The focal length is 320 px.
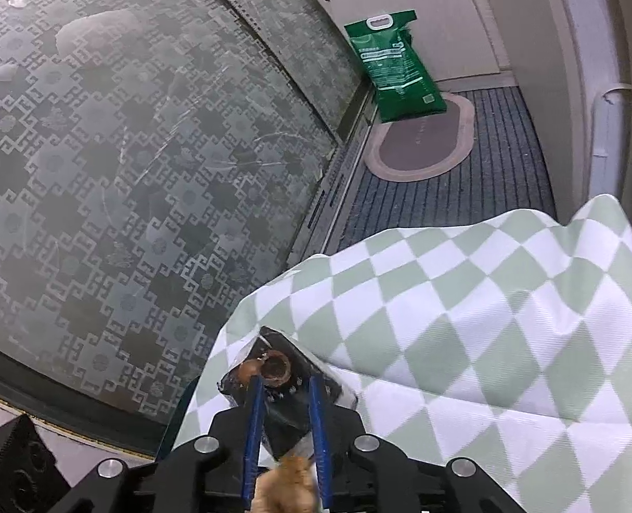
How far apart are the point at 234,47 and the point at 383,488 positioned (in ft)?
2.790

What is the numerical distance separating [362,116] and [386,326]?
114.4 cm

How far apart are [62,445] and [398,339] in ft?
1.572

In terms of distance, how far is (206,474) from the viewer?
62 mm

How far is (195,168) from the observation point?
1.875 ft

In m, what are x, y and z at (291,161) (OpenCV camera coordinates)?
(-0.061, -0.247, 0.803)

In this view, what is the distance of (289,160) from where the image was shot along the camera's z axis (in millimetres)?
799

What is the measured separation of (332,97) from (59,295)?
1006 millimetres

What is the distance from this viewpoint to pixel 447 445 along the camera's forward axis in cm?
11.9

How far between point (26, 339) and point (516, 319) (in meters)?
0.543

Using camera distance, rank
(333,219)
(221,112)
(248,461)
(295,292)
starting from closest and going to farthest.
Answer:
(248,461)
(295,292)
(221,112)
(333,219)

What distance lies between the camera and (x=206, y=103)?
589 millimetres

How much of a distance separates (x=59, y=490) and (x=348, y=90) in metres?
1.330

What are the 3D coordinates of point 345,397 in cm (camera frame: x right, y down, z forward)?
(1.6, 7.1, 15.0)

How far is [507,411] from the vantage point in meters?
0.112

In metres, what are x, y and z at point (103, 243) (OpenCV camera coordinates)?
(-0.330, -0.031, 0.423)

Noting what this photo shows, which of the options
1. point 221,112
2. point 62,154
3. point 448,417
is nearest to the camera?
point 448,417

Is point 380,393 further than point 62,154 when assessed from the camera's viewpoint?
No

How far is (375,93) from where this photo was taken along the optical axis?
114.6cm

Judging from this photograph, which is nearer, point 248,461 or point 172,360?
point 248,461

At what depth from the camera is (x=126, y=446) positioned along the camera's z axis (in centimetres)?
39.2

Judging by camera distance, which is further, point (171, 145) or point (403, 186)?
point (403, 186)

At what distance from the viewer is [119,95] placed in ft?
1.422
